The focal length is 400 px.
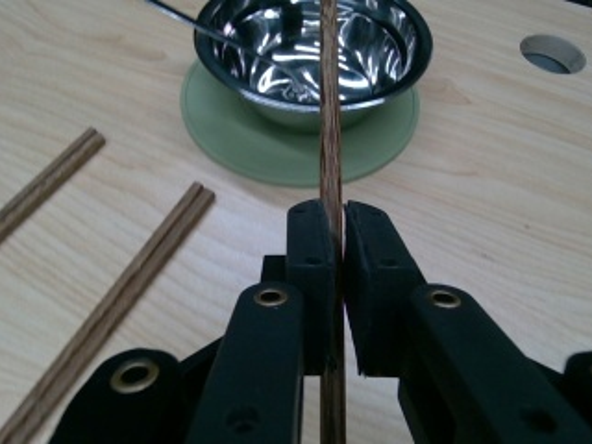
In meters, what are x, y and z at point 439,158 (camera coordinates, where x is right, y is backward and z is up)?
(0.090, -0.252, 0.040)

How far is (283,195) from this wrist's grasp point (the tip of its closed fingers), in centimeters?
12.4

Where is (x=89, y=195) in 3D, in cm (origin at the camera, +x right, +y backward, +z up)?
(-11.8, -23.0, 1.5)

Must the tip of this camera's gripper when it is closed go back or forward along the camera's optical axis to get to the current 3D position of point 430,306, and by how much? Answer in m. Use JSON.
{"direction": "back", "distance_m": 0.044}

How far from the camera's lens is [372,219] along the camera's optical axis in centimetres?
9.3

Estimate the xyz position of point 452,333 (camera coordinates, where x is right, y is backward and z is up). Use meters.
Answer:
(0.024, -0.061, -0.017)

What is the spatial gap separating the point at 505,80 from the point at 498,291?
17.3 cm

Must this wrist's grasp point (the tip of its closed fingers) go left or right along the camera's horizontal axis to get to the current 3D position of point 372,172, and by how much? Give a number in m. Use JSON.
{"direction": "right", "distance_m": 0.036}

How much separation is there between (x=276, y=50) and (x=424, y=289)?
242mm

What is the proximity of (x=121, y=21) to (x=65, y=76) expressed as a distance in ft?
0.24

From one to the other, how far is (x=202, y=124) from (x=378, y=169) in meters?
0.11

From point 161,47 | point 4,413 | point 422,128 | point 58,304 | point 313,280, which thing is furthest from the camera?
point 161,47

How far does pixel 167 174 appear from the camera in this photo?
0.785ft

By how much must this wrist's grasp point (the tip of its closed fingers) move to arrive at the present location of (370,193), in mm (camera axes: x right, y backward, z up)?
(34, -123, 23)

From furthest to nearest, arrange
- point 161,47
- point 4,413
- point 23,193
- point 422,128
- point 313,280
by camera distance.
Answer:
1. point 161,47
2. point 422,128
3. point 23,193
4. point 4,413
5. point 313,280

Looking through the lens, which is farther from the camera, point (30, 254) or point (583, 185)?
point (583, 185)

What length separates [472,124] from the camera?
267 millimetres

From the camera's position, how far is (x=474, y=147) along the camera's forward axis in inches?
10.14

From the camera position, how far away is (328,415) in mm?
82

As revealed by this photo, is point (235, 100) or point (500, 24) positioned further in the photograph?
point (500, 24)

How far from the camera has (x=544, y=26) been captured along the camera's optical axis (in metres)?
0.33

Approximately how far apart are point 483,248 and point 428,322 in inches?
6.84

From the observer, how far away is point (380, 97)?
20.3 centimetres

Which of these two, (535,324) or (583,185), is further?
(583,185)

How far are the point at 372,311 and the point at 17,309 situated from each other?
0.19 metres

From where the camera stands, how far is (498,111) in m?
0.28

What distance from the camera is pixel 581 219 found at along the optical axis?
0.23 metres
